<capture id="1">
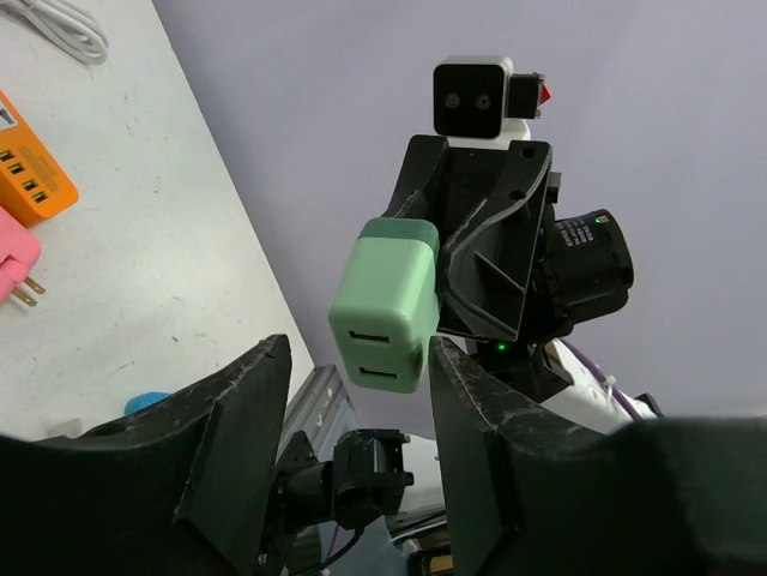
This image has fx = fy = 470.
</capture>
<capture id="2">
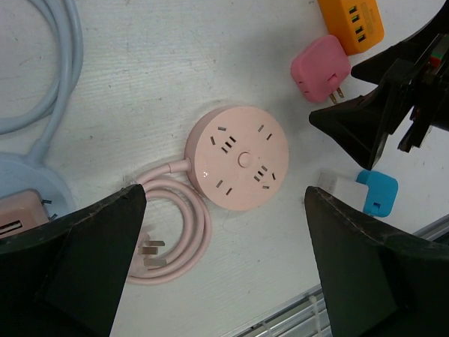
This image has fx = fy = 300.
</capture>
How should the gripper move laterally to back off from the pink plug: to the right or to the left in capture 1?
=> right
